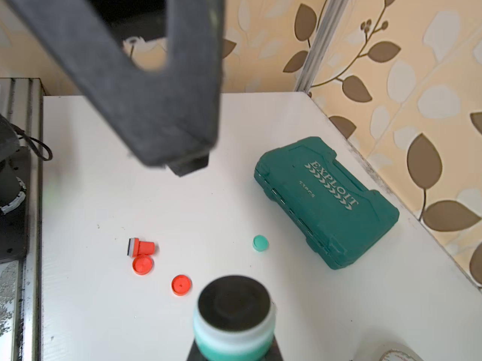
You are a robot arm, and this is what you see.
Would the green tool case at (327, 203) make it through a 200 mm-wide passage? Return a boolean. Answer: False
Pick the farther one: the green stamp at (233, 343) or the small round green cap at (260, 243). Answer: The small round green cap.
